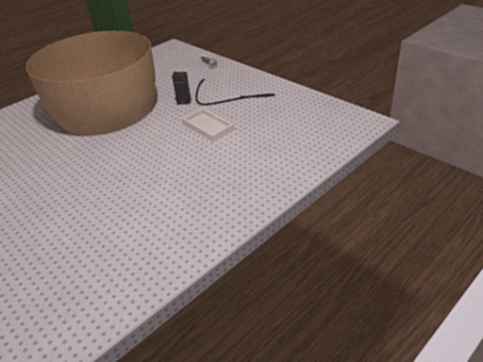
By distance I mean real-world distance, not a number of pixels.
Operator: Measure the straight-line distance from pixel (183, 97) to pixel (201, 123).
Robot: around 9.1 cm
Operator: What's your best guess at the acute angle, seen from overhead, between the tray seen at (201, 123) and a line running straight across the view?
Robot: around 47 degrees
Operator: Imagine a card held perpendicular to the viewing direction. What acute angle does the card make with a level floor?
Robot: around 51 degrees
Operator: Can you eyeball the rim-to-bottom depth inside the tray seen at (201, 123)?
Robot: around 0.8 cm
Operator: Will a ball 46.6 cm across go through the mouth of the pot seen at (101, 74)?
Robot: no
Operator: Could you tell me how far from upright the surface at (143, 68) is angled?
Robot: around 1 degree
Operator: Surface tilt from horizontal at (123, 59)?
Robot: around 82 degrees
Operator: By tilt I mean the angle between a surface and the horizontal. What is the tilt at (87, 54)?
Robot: around 86 degrees
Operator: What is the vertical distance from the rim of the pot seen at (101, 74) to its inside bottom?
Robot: around 10.6 cm
